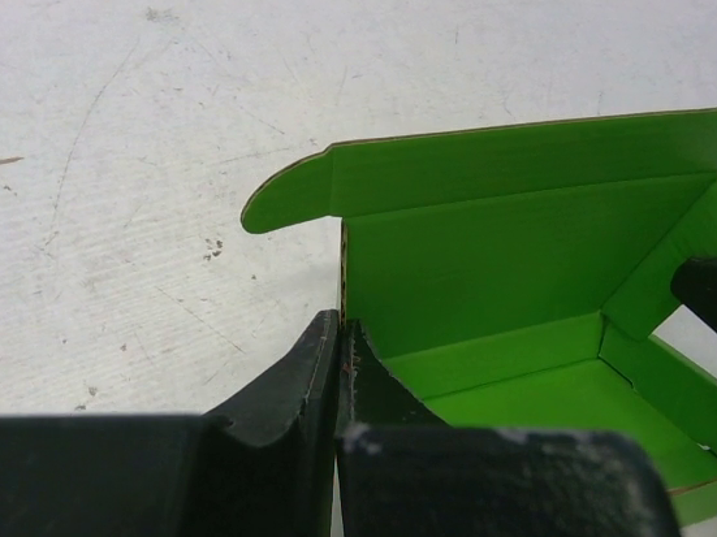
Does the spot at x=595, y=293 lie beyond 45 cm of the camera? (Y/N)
N

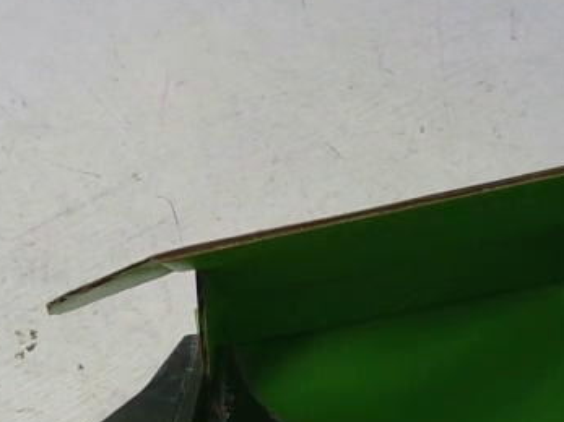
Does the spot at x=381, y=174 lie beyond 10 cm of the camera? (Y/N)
Y

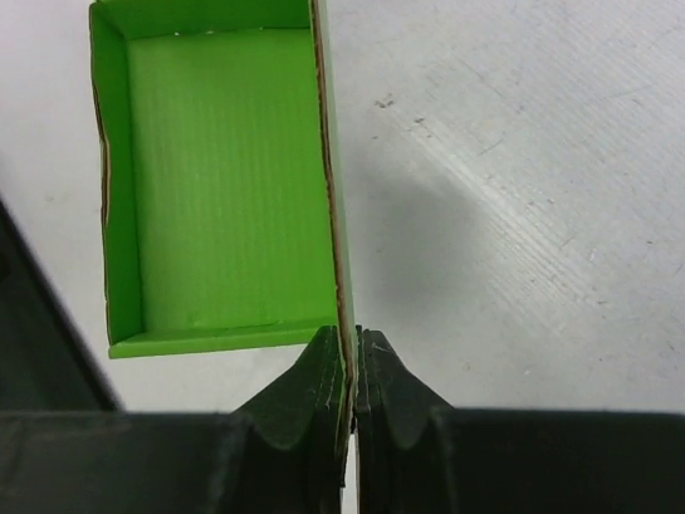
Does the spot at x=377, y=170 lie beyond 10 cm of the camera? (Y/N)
Y

